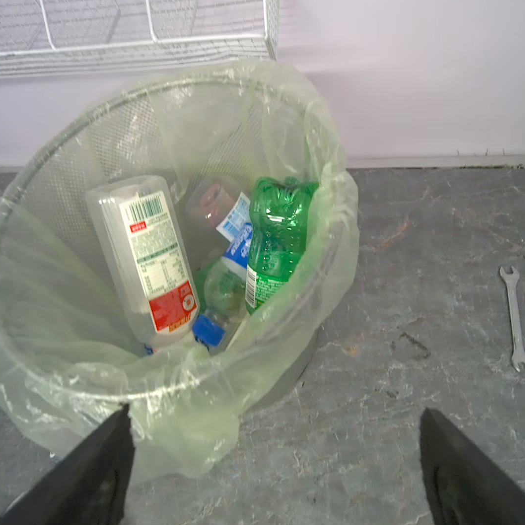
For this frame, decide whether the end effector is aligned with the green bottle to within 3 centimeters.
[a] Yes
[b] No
a
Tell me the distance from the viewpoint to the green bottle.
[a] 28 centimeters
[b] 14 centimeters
a
